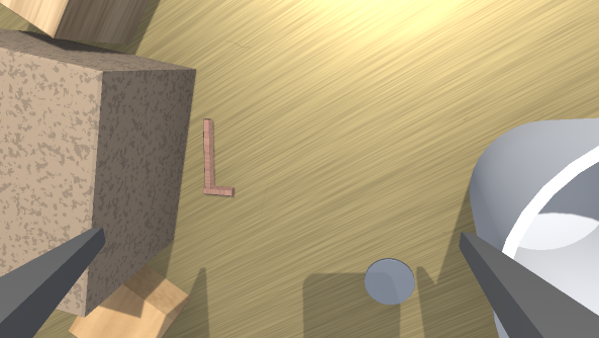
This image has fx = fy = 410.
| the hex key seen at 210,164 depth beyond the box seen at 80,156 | 6.4 cm |
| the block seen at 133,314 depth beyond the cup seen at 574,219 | 3.0 cm |
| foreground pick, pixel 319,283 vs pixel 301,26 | pixel 301,26 |
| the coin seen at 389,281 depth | 19.5 cm |
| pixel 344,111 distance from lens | 18.1 cm |
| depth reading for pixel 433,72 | 17.1 cm |
